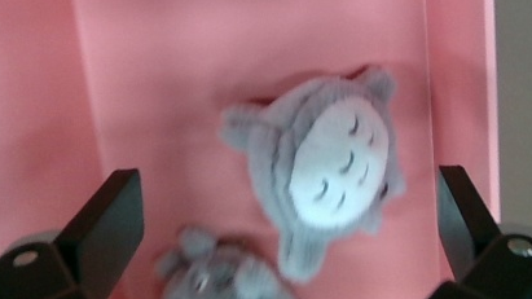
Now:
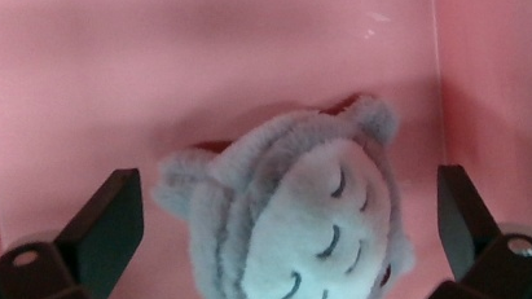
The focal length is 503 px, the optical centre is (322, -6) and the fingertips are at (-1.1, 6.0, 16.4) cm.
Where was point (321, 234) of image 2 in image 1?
[342, 157]
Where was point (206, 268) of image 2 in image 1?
[264, 179]
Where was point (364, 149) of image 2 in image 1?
[371, 104]
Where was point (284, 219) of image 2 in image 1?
[317, 147]
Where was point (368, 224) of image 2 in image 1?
[373, 153]
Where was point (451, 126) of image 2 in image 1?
[434, 91]
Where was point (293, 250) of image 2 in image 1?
[323, 166]
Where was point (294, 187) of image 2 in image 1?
[324, 126]
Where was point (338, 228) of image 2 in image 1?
[353, 153]
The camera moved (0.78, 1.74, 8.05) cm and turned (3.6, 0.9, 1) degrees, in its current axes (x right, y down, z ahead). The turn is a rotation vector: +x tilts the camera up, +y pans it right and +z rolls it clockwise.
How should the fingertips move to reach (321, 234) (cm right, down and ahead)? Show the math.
Same point in image 1: (342, 157)
Lens distortion: small
With the camera's turn undone = (342, 157) rotated by (-3.6, -0.9, -1) degrees = (338, 192)
Shift in y = 192 - 234 = -42 px
Pixels from centre = 192 - (-6) = 198 px
Depth = (focal length * move down - pixels from centre * move ahead) / shift = (503 * 1.74 - 198 * 8.05) / (-42) = (875.22 - 1593.9) / (-42) = -718.68 / (-42) = 17.1 cm
Right of the camera = (x - centre x) * depth / focal length = (321 - 322) * 17.1 / 503 = 0.0 cm
Down from the camera = (y - centre y) * depth / focal length = (234 - (-6)) * 17.1 / 503 = 8.2 cm
From the fingertips = (right, down, depth) - fingertips = (0.0, 8.2, 17.1) - (-1.1, 6.0, 16.4) = (1.1, 2.2, 0.7) cm
Between the fingers? no
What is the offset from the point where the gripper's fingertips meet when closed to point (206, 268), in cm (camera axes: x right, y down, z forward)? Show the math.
Same point in image 1: (264, 179)
Lens distortion: small
With the camera's turn undone = (264, 179) rotated by (-3.6, -0.9, -1) degrees = (258, 217)
Shift in x = 258 - 206 = 52 px
Pixels from centre = 258 - 322 = -64 px
Depth = (focal length * move right - pixels from centre * move ahead) / shift = (503 * 0.78 - (-64) * 8.05) / 52 = (392.34 - (-515.2)) / 52 = 907.54 / 52 = 17.5 cm
Right of the camera ≈ -4.1 cm
Down from the camera ≈ 9.7 cm
From the fingertips = (right, down, depth) - fingertips = (-4.1, 9.7, 17.5) - (-1.1, 6.0, 16.4) = (-3.0, 3.7, 1.1) cm
Between the fingers? no
